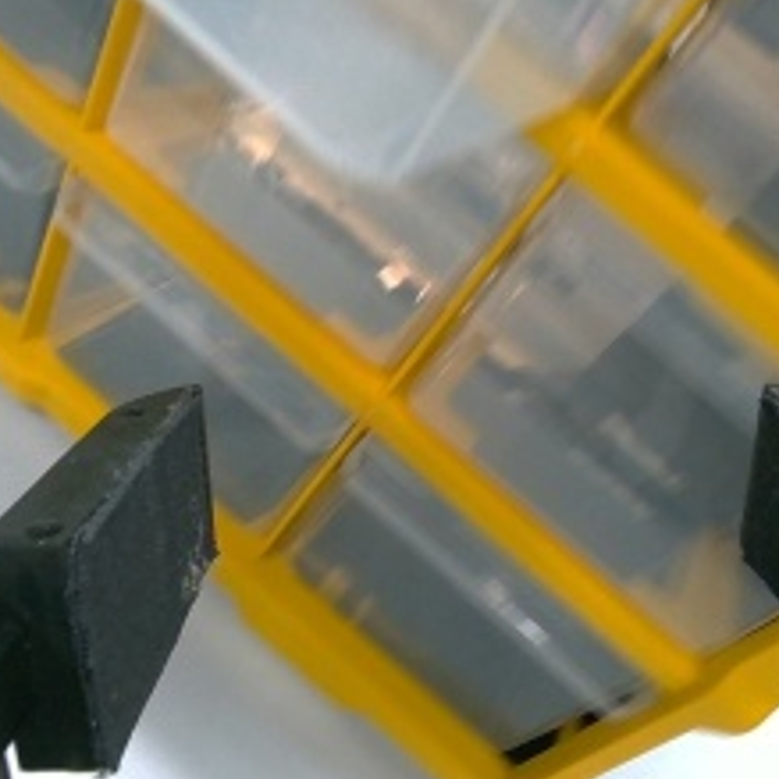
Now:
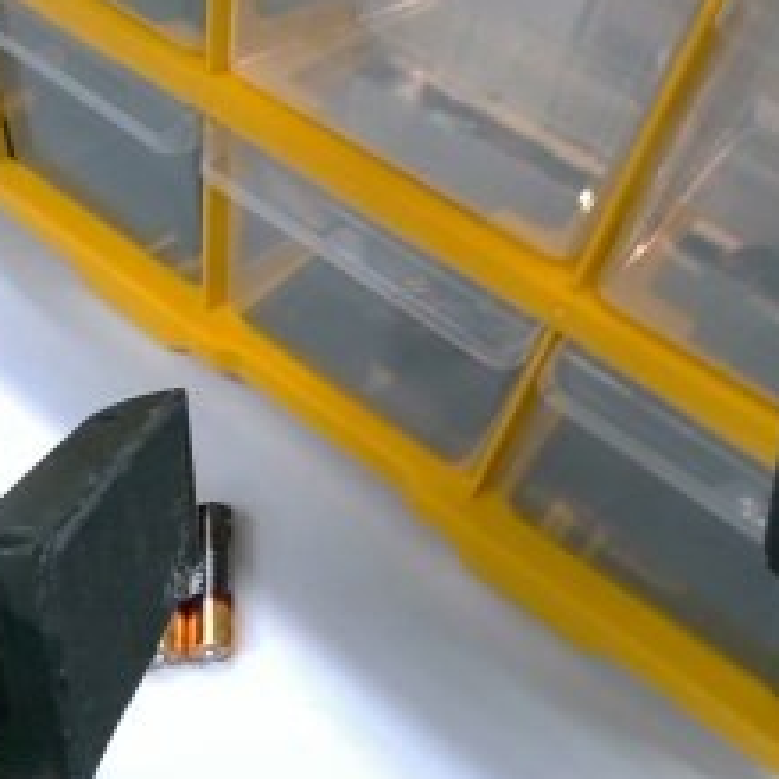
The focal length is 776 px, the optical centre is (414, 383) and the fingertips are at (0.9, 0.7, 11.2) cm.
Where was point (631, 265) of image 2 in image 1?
[437, 381]
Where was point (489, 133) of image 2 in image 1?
[334, 241]
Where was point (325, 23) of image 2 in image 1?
[196, 104]
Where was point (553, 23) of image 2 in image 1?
[404, 170]
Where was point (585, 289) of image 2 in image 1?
[396, 396]
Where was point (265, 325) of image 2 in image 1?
[78, 364]
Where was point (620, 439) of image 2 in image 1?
[403, 526]
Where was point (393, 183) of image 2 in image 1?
[241, 267]
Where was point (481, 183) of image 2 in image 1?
[321, 286]
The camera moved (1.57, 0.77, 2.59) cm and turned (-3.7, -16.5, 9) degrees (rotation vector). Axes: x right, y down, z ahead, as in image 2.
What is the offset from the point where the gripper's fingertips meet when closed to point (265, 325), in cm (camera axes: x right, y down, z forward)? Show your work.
Same point in image 1: (78, 364)
Lens distortion: small
Without the rotation = (78, 364) rotated by (3.7, 16.5, -9) degrees = (316, 349)
Shift in x = 316 - 265 = 51 px
Pixels from centre = 316 - 414 = -98 px
Depth = (focal length * move right - pixels from centre * move ahead) / shift = (776 * 1.57 - (-98) * 2.59) / 51 = (1218.32 - (-253.82)) / 51 = 1472.14 / 51 = 28.9 cm
Right of the camera = (x - centre x) * depth / focal length = (265 - 414) * 28.9 / 776 = -5.5 cm
Down from the camera = (y - centre y) * depth / focal length = (325 - 383) * 28.9 / 776 = -2.2 cm
Offset = (right, down, depth) - fingertips = (-5.5, -2.2, 28.9) - (0.9, 0.7, 11.2) = (-6.4, -2.9, 17.7) cm
Would closing now pinch that exact spot? no
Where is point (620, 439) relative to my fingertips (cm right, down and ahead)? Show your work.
Same point in image 1: (403, 526)
Lens distortion: small
Without the rotation = (403, 526) rotated by (3.7, 16.5, -9) degrees = (650, 461)
Shift in x = 650 - 620 = 30 px
Pixels from centre = 650 - 414 = 236 px
Depth = (focal length * move right - pixels from centre * move ahead) / shift = (776 * 1.57 - 236 * 2.59) / 30 = (1218.32 - 611.24) / 30 = 607.08 / 30 = 20.2 cm
Right of the camera = (x - centre x) * depth / focal length = (620 - 414) * 20.2 / 776 = 5.4 cm
Down from the camera = (y - centre y) * depth / focal length = (439 - 383) * 20.2 / 776 = 1.5 cm
Offset = (right, down, depth) - fingertips = (5.4, 1.5, 20.2) - (0.9, 0.7, 11.2) = (4.5, 0.8, 9.0) cm
Would closing now pinch that exact spot? no
